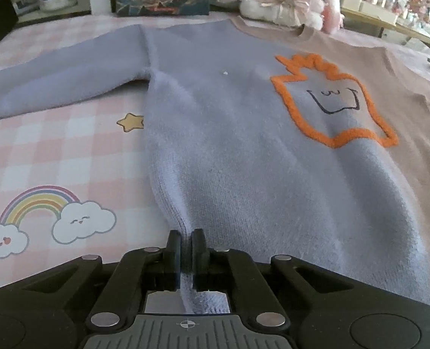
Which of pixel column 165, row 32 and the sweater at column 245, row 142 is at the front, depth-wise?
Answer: the sweater at column 245, row 142
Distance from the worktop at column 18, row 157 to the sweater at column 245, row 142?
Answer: 0.191 m
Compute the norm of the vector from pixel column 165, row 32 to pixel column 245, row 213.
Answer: 0.278 m
